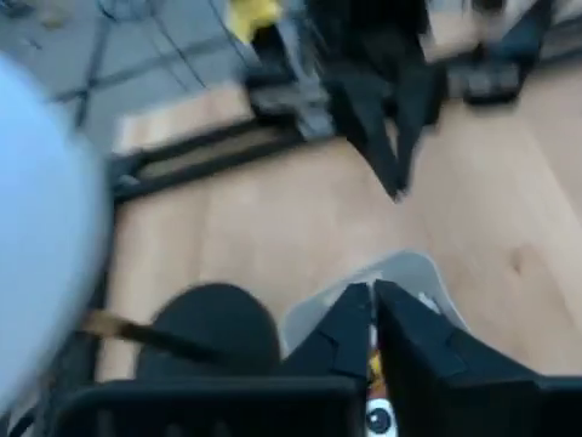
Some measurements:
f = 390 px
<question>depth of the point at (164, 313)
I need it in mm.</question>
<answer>420</answer>
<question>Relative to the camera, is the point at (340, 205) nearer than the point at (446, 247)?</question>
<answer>Nope.</answer>
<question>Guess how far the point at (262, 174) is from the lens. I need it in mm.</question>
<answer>498</answer>
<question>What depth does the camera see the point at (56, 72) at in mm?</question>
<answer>2472</answer>
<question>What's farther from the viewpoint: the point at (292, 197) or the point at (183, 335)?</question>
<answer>point at (292, 197)</answer>
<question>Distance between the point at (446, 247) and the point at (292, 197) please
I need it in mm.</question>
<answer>184</answer>
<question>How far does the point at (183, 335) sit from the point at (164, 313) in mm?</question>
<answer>37</answer>
